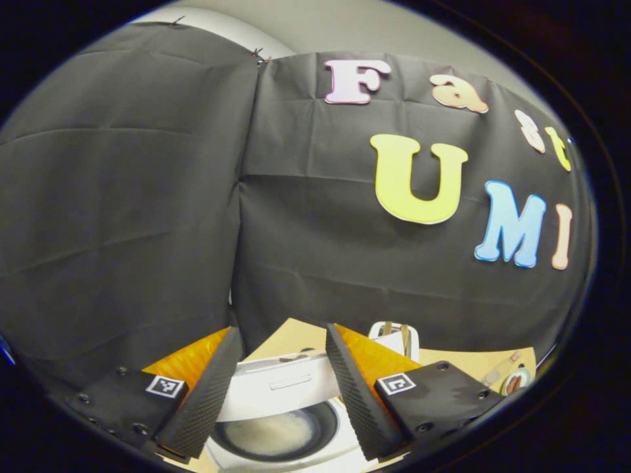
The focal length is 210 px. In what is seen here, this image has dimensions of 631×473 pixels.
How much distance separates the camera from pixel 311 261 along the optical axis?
81.5cm

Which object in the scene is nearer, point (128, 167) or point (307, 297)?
point (128, 167)

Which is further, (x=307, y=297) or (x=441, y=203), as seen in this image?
(x=307, y=297)

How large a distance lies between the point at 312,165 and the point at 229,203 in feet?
1.24

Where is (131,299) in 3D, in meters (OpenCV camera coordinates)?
(-0.635, 0.260, 0.495)

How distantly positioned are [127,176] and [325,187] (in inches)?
27.00

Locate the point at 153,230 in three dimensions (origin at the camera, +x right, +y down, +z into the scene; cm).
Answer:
(-53.7, -2.4, 55.0)

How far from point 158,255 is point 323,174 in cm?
68.5

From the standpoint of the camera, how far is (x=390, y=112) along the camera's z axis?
0.63 metres

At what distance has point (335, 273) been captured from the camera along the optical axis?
0.79m

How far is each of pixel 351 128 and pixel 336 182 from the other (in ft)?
0.82

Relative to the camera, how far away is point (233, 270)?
0.95 meters

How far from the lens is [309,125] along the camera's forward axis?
0.72 meters

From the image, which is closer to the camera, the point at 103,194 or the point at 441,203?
the point at 103,194

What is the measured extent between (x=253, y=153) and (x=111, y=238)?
67.9 centimetres

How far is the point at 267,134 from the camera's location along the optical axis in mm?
777

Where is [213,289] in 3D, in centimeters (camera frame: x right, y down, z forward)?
(-43.4, 26.4, 80.6)

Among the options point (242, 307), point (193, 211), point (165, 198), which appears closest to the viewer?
point (165, 198)

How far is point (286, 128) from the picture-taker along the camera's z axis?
75.3 centimetres

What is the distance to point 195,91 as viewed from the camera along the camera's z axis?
1.694 ft

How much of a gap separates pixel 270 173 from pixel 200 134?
33.8cm

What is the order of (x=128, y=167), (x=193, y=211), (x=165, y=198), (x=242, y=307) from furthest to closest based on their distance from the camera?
(x=242, y=307) > (x=193, y=211) > (x=165, y=198) > (x=128, y=167)

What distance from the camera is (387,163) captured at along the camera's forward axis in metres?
0.67
